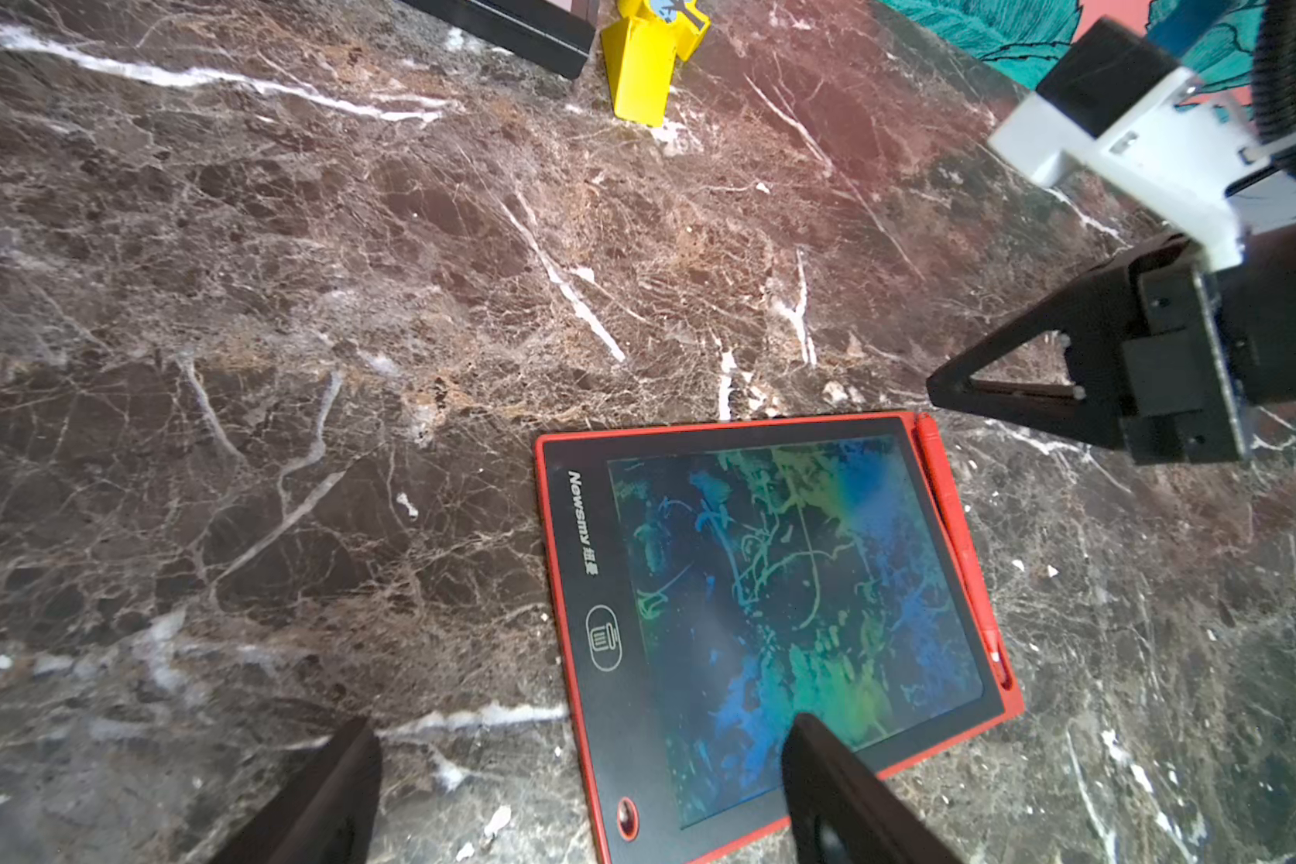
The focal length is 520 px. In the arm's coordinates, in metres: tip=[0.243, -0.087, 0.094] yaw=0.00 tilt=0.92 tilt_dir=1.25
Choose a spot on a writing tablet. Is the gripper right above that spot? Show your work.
Writing tablet: at (772, 608)
Going straight down, the gripper lands at: (482, 715)
Gap right in the picture: about 0.114 m
Gap up in the picture: about 0.034 m
Picture right, in the arm's axes = (cos(yaw), sin(yaw)) = (cos(0.00), sin(0.00)) = (1.000, 0.000)
Picture up, in the arm's axes = (-sin(yaw), cos(yaw)) = (0.000, 1.000)
Move = gap right * picture right + gap up * picture up = 0.114 * (1.000, 0.000) + 0.034 * (0.000, 1.000) = (0.114, 0.034) m
Goal = tip + move = (0.243, -0.087) + (0.114, 0.034) = (0.357, -0.053) m
Distance to move = sqrt(0.114^2 + 0.034^2) = 0.119 m
Lined up (within 0.02 m)? 0.119 >= 0.02, so no
